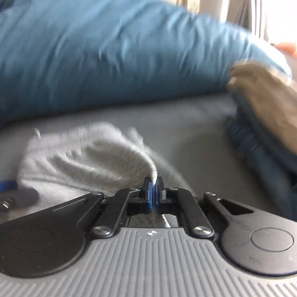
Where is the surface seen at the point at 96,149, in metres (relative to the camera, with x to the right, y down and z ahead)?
(-0.056, 0.001, 0.177)

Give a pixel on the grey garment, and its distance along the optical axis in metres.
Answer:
[85,155], 0.179 metres

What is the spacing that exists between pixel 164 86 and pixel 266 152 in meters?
0.227

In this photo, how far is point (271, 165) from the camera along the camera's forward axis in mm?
199

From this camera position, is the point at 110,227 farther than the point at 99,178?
No

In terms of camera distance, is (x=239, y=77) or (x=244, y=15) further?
(x=244, y=15)

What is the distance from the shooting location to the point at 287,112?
0.188 m

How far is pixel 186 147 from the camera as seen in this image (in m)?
0.303

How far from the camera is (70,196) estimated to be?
6.31 inches

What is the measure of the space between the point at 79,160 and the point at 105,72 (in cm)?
19.8

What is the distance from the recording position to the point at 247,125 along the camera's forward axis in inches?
10.30

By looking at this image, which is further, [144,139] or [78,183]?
[144,139]

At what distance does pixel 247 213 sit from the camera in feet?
0.221

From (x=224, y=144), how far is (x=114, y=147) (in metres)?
0.229

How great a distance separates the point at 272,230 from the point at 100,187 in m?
0.160

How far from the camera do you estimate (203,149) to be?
299mm

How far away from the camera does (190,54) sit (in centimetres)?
33.5

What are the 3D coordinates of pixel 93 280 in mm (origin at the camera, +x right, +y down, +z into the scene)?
(-16, 38, 36)
